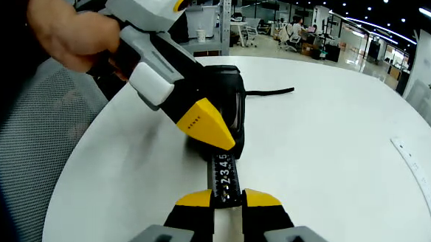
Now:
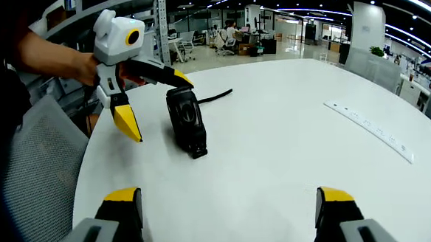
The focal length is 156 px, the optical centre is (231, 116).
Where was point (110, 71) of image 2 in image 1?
moved
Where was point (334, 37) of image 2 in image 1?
[396, 63]
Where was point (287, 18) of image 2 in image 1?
[353, 29]
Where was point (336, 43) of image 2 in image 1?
[397, 69]
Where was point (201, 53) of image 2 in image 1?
[263, 42]
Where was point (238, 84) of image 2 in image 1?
[298, 84]
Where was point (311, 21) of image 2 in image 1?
[376, 38]
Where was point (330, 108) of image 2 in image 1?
[395, 148]
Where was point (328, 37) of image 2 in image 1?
[390, 60]
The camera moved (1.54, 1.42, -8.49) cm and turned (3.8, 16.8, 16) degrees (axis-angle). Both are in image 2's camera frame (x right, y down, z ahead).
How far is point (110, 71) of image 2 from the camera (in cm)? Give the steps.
Match in image 1: it moved, so can't triangulate
Estimated depth ~ 16.5 cm
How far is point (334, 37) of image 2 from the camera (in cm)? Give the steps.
Match in image 1: (396, 63)
Lens distortion: too large to triangulate
Estimated depth ~ 456.8 cm
